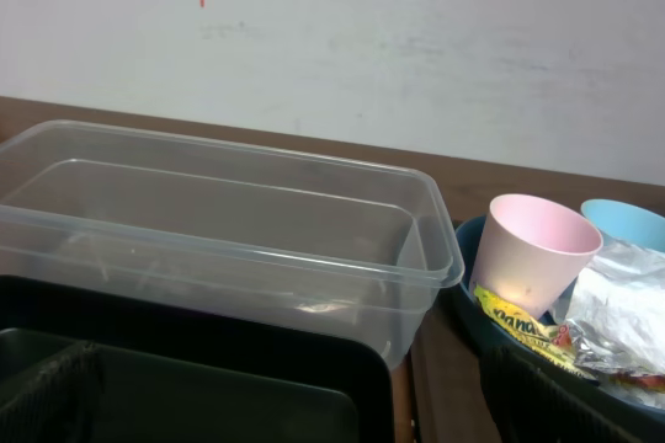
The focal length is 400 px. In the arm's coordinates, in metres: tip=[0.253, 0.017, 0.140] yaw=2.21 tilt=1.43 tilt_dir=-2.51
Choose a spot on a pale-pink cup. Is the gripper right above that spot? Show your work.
Pale-pink cup: pixel (510, 268)
Spot straight below the gripper: below the picture
Error right in the picture: about 0.157 m
Error up in the picture: about 0.150 m
Picture right, in the arm's axes = (cos(yaw), sin(yaw)) = (cos(2.21), sin(2.21)) = (-0.597, 0.803)
Picture up, in the arm's axes = (-sin(yaw), cos(yaw)) = (-0.803, -0.597)
Move = error right * picture right + error up * picture up = 0.157 * (-0.597, 0.803) + 0.150 * (-0.803, -0.597) = (-0.214, 0.037) m
Goal = tip + move = (0.253, 0.017) + (-0.214, 0.037) = (0.039, 0.054) m
Length of the move = sqrt((-0.214)^2 + 0.037^2) = 0.217 m
Lined up (within 0.02 m)? 0.217 >= 0.02, so no
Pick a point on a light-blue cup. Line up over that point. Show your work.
Light-blue cup: pixel (628, 223)
Spot straight below the gripper: below the picture
Error right in the picture: about 0.272 m
Error up in the picture: about 0.202 m
Picture right, in the arm's axes = (cos(yaw), sin(yaw)) = (cos(2.21), sin(2.21)) = (-0.597, 0.803)
Picture up, in the arm's axes = (-sin(yaw), cos(yaw)) = (-0.803, -0.597)
Move = error right * picture right + error up * picture up = 0.272 * (-0.597, 0.803) + 0.202 * (-0.803, -0.597) = (-0.325, 0.098) m
Goal = tip + move = (0.253, 0.017) + (-0.325, 0.098) = (-0.072, 0.115) m
Length of the move = sqrt((-0.325)^2 + 0.098^2) = 0.339 m
Lined up already (within 0.02 m)? 0.339 >= 0.02, so no
